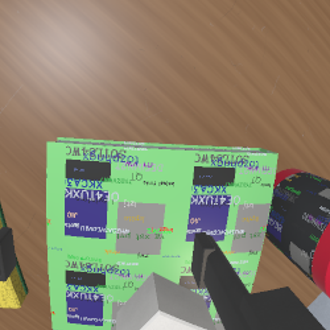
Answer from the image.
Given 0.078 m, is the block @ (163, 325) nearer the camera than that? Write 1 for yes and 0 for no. 0
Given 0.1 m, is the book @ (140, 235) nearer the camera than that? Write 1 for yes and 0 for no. 0
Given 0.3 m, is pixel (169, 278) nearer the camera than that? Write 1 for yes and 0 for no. 1
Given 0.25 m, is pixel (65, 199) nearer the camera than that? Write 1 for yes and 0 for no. 1
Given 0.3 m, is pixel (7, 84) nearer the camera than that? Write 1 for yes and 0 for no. 1
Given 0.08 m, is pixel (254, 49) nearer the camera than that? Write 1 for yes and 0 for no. 0
